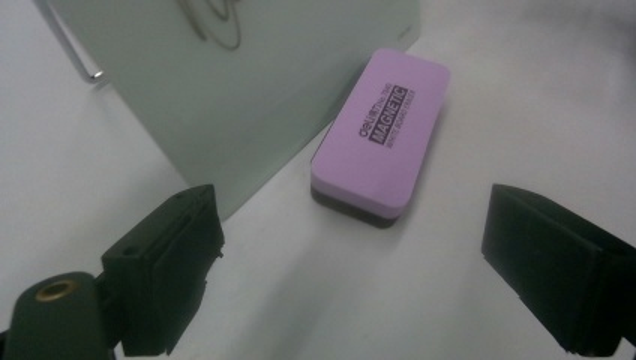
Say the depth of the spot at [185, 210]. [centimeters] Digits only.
7.7
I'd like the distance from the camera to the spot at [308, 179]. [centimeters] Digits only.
18.7
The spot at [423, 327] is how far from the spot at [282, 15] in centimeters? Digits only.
16.1
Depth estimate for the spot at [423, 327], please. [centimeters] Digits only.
14.9
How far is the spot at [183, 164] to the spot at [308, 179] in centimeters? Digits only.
6.9
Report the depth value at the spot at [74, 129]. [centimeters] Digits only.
19.5
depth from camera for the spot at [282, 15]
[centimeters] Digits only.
15.7
